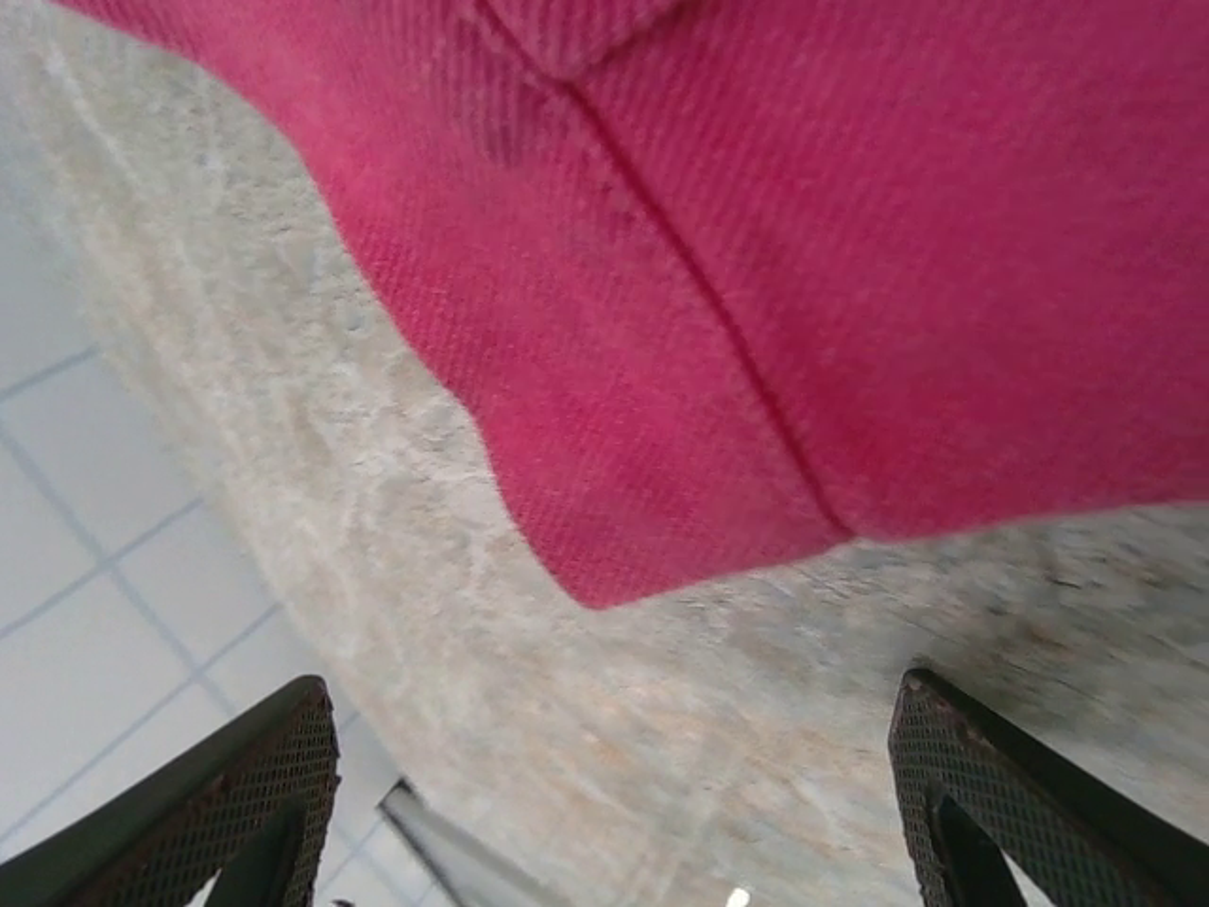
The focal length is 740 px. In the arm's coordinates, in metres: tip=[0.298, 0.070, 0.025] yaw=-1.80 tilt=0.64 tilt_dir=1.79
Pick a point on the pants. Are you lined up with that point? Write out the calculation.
Pants: pixel (756, 284)
Going straight down, the gripper lands at: (702, 591)
Offset right in the image ≈ 0.006 m
Offset up in the image ≈ 0.057 m
Image right, in the arm's axes = (cos(yaw), sin(yaw)) = (cos(-1.80), sin(-1.80)) = (-0.227, -0.974)
Image up, in the arm's axes = (-sin(yaw), cos(yaw)) = (0.974, -0.227)
Move = offset right × image right + offset up × image up = 0.006 × (-0.227, -0.974) + 0.057 × (0.974, -0.227) = (0.054, -0.019) m
Goal = tip + move = (0.298, 0.070) + (0.054, -0.019) = (0.352, 0.051) m
Distance to move = √(0.054² + (-0.019)²) = 0.057 m
Lined up (within 0.02 m)? 0.057 ≥ 0.02, so no
